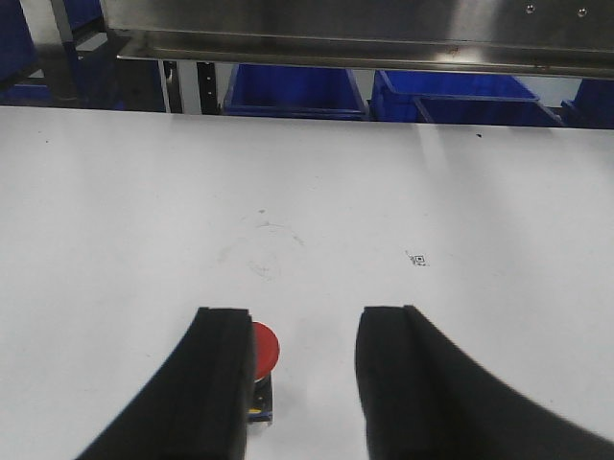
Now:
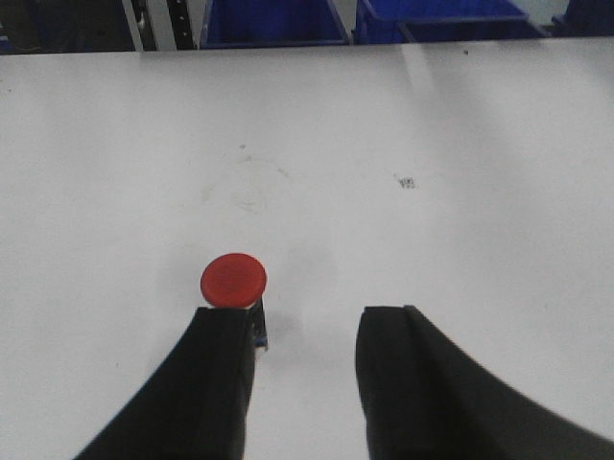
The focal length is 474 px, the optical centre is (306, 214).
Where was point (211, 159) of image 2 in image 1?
[230, 222]
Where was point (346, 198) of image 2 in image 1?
[358, 271]
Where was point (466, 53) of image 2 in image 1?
[479, 136]
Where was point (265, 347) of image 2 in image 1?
[269, 421]
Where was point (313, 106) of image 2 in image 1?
[331, 177]
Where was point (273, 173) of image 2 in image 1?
[289, 240]
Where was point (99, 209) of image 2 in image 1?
[119, 263]
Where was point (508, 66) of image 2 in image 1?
[520, 152]
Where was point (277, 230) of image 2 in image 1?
[289, 297]
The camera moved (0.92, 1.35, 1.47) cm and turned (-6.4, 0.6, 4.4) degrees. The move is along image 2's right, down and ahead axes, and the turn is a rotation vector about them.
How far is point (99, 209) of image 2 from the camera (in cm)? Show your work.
Match in image 1: (119, 263)
Lens distortion: small
Corrected for the turn = (119, 263) rotated by (6.4, -0.6, -4.4) degrees = (117, 224)
Disparity in x = 117 − 99 = 18 px
Pixels from centre = 117 − 306 = -189 px
Depth = (focal length × move right − pixels from centre × move ahead) ÷ disparity = (474 × 0.92 − (-189) × 1.47) ÷ 18 = (436.08 − (-277.83)) ÷ 18 = 713.91 ÷ 18 = 39.7 cm
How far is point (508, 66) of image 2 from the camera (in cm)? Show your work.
Match in image 1: (520, 152)
Lens distortion: small
Corrected for the turn = (520, 152) rotated by (6.4, -0.6, -4.4) degrees = (511, 81)
Disparity in y = 81 − 66 = 15 px
Pixels from centre = 81 − 214 = -133 px
Depth = (focal length × move down − pixels from centre × move ahead) ÷ disparity = (474 × 1.35 − (-133) × 1.47) ÷ 15 = (639.9 − (-195.51)) ÷ 15 = 835.41 ÷ 15 = 55.7 cm
